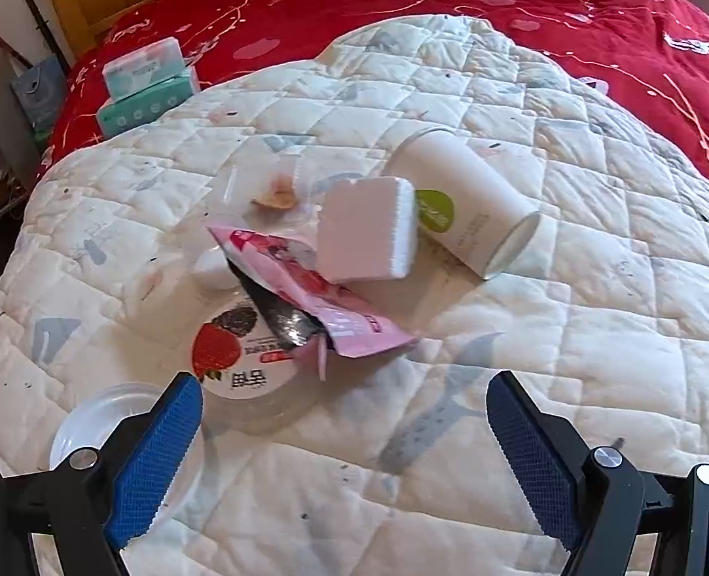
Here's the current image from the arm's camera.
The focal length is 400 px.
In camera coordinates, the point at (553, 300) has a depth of 0.223 meters.
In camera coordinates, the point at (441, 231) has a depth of 0.224 meters.
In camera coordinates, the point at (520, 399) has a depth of 0.094 meters.
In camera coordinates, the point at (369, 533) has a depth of 0.155 meters.
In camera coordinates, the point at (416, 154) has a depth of 0.226 meters.
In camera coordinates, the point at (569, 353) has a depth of 0.189 meters.
